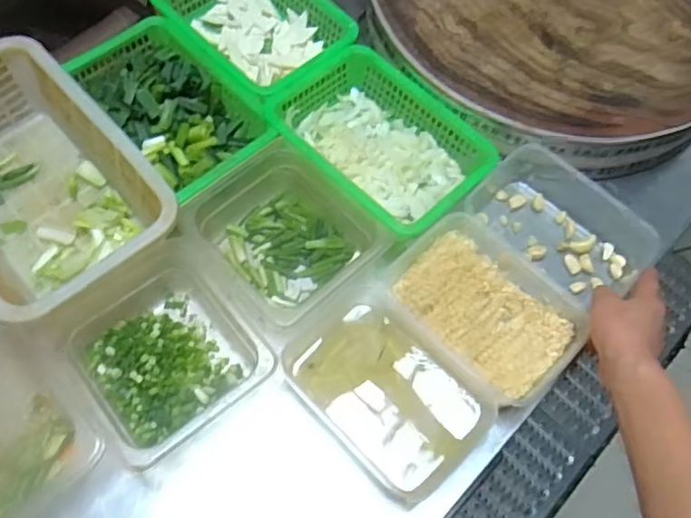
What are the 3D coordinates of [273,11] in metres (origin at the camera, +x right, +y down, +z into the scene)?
(-0.089, -0.308, 0.773)

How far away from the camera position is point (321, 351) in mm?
597

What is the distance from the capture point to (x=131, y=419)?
0.544 meters

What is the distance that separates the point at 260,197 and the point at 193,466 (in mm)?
271

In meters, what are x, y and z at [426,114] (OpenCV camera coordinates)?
(0.090, -0.161, 0.691)

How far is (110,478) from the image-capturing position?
0.536 m

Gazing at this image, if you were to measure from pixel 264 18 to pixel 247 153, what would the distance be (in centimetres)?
25.2

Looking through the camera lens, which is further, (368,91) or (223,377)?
(368,91)

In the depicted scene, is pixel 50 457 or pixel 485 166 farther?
pixel 485 166

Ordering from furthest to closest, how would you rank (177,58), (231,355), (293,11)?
(293,11) → (177,58) → (231,355)

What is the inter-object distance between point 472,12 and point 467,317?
1.145 feet

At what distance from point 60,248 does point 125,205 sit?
0.251ft

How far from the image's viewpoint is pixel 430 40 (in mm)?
687

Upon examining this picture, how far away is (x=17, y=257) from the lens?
617 mm

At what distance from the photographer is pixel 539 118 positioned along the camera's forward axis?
2.119 feet

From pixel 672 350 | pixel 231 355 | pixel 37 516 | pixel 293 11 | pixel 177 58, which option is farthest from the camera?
pixel 672 350

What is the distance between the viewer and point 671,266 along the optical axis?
5.026ft

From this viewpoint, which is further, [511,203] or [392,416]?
[511,203]

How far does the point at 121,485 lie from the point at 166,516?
0.047 m

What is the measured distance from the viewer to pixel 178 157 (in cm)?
63.1

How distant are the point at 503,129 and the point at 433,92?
8.7 cm

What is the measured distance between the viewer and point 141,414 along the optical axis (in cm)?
54.6

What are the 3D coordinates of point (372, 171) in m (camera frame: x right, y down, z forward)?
(0.030, -0.098, 0.698)
